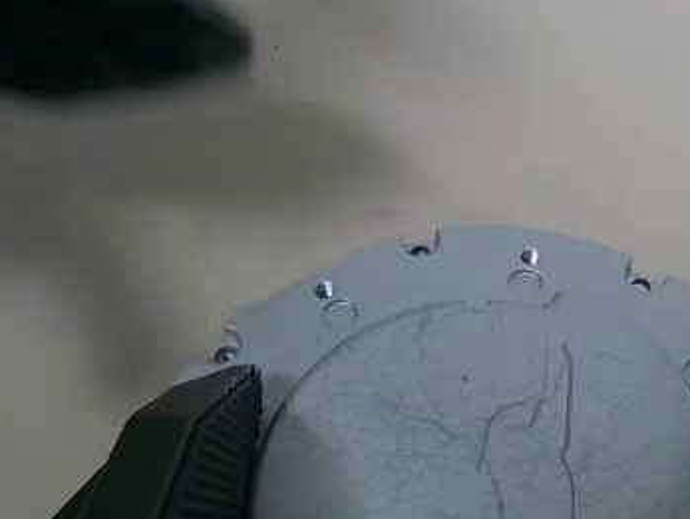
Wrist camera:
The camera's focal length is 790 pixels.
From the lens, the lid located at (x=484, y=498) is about 8.6 centimetres away.
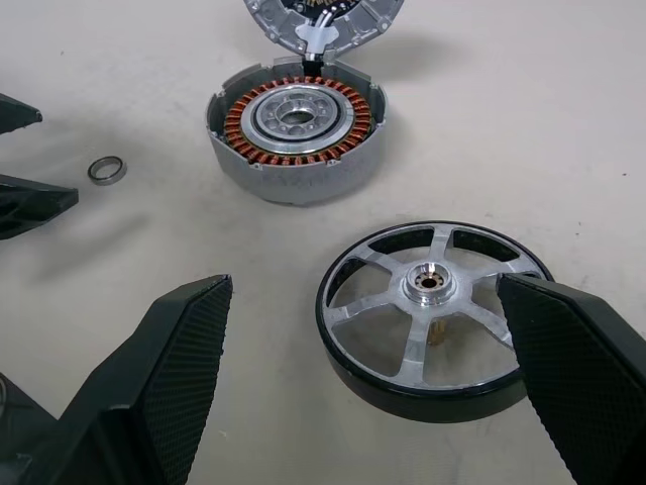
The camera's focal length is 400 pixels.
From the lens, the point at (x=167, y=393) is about 6.5 centimetres away.
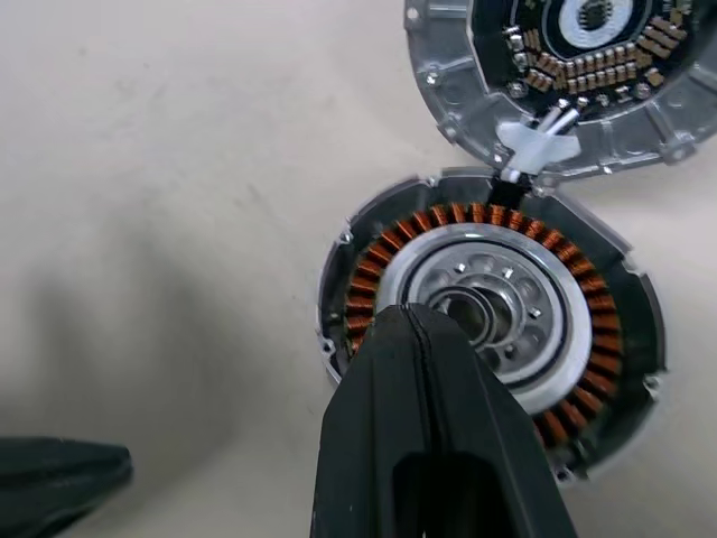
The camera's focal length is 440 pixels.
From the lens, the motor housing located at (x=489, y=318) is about 12.4 centimetres away.
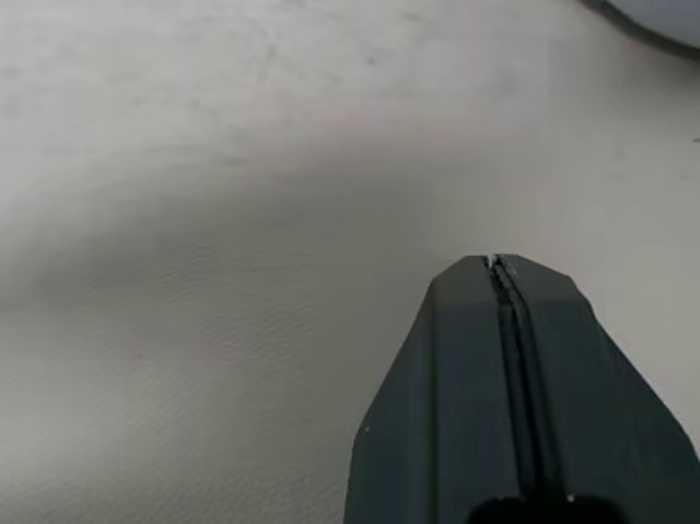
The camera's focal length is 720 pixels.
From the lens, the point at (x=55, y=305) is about 11.0 centimetres away.
